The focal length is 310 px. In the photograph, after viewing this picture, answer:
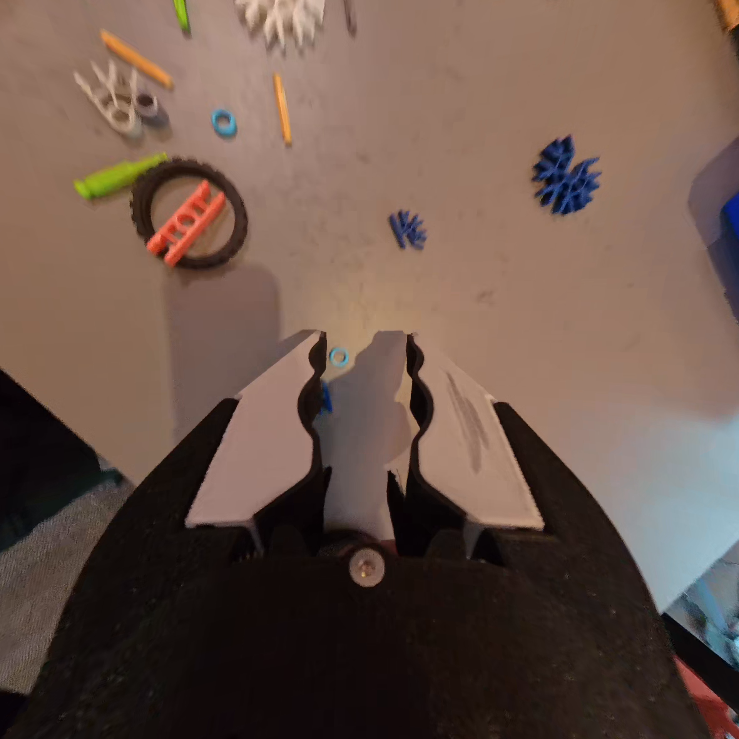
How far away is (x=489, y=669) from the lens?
4.1cm

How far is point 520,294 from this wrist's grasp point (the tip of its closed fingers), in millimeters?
91

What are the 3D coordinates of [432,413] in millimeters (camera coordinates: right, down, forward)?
(18, 13, 91)

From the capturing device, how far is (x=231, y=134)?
136 mm

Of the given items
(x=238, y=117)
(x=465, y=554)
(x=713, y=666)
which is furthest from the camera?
(x=713, y=666)

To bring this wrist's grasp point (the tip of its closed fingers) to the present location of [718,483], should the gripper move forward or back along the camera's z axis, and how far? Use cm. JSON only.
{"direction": "forward", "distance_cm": 7.0}

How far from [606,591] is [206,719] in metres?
0.062

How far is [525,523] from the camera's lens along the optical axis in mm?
62

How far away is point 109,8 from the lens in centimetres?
12.3

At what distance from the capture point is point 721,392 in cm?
21.1

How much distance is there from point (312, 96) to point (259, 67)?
0.96 inches

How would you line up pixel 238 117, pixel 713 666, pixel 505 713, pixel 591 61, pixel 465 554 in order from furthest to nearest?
1. pixel 713 666
2. pixel 591 61
3. pixel 238 117
4. pixel 465 554
5. pixel 505 713

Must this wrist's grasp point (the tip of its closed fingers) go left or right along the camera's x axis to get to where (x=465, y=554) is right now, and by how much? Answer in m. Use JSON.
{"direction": "right", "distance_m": 0.017}

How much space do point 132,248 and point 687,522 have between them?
379 millimetres

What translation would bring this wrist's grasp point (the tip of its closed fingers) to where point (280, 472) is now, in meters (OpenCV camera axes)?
(-0.021, 0.039, -0.081)

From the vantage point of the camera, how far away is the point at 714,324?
20.2 centimetres

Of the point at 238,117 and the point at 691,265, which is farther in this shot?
the point at 691,265

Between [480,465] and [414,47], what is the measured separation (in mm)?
189

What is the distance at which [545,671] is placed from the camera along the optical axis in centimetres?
4.1

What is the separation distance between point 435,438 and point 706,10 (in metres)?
0.290

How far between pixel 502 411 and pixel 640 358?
169mm

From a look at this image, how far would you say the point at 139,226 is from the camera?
0.128 metres

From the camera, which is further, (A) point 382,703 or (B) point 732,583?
(B) point 732,583

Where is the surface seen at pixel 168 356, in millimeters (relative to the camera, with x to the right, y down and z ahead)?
(-93, -6, 143)

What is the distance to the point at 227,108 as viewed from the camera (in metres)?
0.135

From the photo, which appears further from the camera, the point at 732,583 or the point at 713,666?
the point at 732,583

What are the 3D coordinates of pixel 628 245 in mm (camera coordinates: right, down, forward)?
(152, -73, 183)
